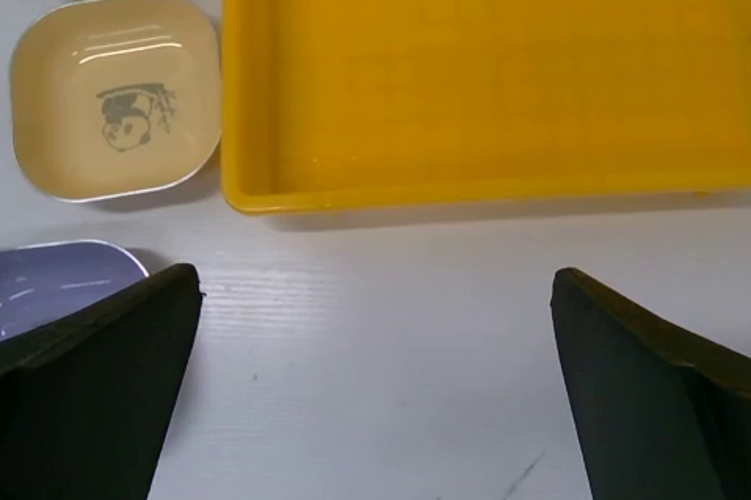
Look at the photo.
Straight-line distance, gripper fingertips to the tan-yellow plate at x=116, y=85, in inches?
14.6 in away.
What is the depth gap between the gripper fingertips and the lavender plate at x=11, y=292, along the approach direction only, in inches?
I'd say 5.4 in.
How far does the hand need to go straight ahead to be even with the yellow plate at x=547, y=19, in inches?
Roughly 12.3 in.
Lateral offset direction of the yellow plate at x=547, y=19 relative to the TCP: left or right?
The answer is right.
Left/right offset of the lavender plate at x=11, y=292 with respect to the end effector, in inches?
Should be 10.1 in left.
